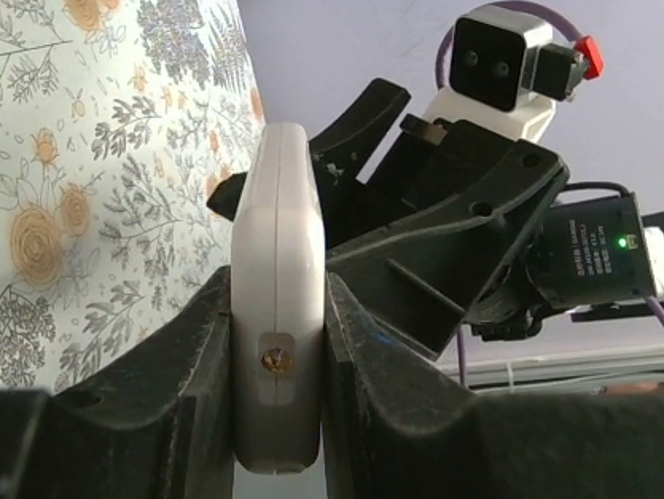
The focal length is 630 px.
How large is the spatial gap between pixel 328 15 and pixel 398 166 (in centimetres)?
49.9

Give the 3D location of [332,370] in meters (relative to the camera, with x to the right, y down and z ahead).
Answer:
(0.000, 0.020, 0.104)

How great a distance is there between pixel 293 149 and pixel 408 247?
0.09 metres

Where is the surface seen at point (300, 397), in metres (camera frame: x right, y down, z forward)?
(-0.006, 0.026, 0.114)

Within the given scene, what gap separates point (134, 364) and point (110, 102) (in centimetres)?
34.2

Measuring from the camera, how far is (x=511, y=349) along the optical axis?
88.3cm

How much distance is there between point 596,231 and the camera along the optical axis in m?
0.32

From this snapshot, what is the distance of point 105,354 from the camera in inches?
13.64

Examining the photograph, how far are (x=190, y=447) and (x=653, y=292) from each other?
0.30 m

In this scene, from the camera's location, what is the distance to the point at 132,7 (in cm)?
44.1

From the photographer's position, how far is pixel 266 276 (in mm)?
109

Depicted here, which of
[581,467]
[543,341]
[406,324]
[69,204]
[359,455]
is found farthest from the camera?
[543,341]

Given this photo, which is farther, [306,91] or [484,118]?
[306,91]

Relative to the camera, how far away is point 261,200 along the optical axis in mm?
118

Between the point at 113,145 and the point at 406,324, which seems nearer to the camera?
the point at 406,324

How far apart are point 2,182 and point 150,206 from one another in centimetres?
14.8

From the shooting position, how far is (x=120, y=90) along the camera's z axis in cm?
40.4

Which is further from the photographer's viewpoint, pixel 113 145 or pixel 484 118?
pixel 113 145

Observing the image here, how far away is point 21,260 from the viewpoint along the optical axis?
286mm

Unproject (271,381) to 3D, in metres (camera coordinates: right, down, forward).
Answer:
(-0.011, 0.023, 0.113)

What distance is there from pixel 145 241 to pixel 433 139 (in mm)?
209

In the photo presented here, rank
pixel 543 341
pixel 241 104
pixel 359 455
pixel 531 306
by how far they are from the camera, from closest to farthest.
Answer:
pixel 359 455, pixel 531 306, pixel 241 104, pixel 543 341

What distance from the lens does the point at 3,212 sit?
27.9 cm
